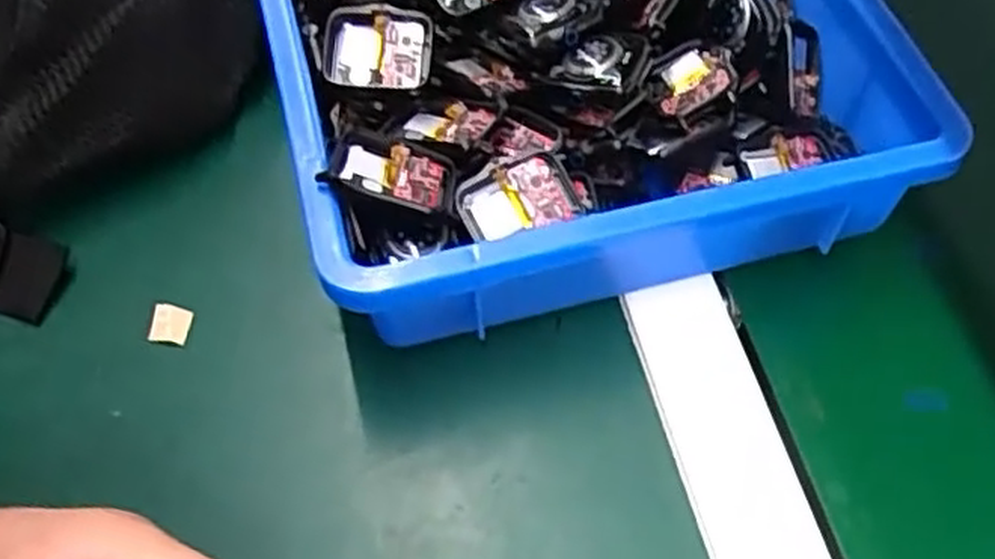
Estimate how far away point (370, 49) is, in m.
0.365
